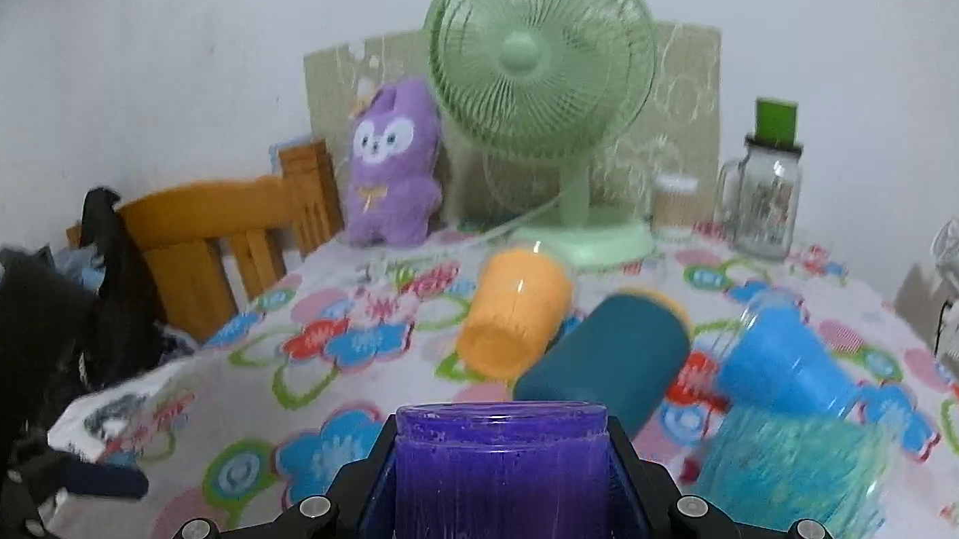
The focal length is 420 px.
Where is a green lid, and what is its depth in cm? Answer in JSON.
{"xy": [775, 117], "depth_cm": 34.4}
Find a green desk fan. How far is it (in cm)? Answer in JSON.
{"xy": [541, 37], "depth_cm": 27.9}
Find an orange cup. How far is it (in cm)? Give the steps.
Pixel: (522, 298)
Endpoints: (478, 372), (546, 253)
Apparent size = √((546 - 478)² + (372 - 253)²) = 137 px
True size ≈ 9.2 cm
Depth = focal length · true size / apparent size = 420 · 9.2 / 137 = 28.2 cm
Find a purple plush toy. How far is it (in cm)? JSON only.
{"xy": [390, 199], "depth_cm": 48.7}
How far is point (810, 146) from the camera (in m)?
0.453
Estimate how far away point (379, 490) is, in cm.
8.2
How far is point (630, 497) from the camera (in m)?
0.081
